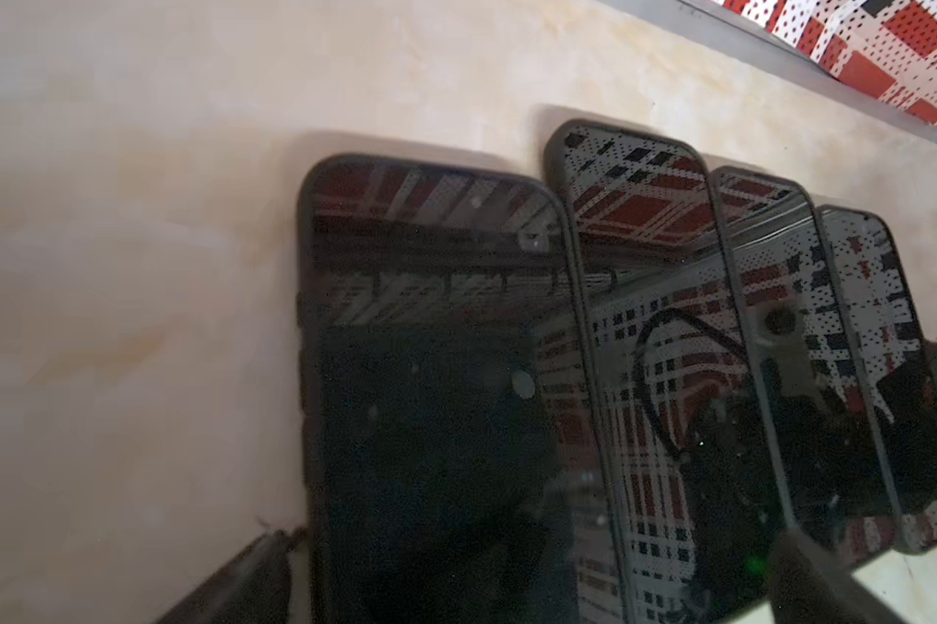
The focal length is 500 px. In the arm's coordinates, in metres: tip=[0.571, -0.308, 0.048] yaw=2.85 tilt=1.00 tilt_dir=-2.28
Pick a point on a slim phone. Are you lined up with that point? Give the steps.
Slim phone: pixel (468, 585)
Where the gripper would land if lowered straight down: (472, 559)
Offset right in the image ≈ 0.000 m
Offset up in the image ≈ -0.005 m
Image right, in the arm's axes = (cos(yaw), sin(yaw)) = (cos(2.85), sin(2.85)) = (-0.958, 0.287)
Image up, in the arm's axes = (-sin(yaw), cos(yaw)) = (-0.287, -0.958)
Move = offset right * image right + offset up * image up = 0.000 * (-0.958, 0.287) + (-0.005) * (-0.287, -0.958) = (0.001, 0.005) m
Target = tip + move = (0.571, -0.308) + (0.001, 0.005) = (0.572, -0.303) m
Length of the move = sqrt(0.001^2 + 0.005^2) = 0.005 m
Lined up (within 0.02 m)? 0.005 < 0.02, so yes
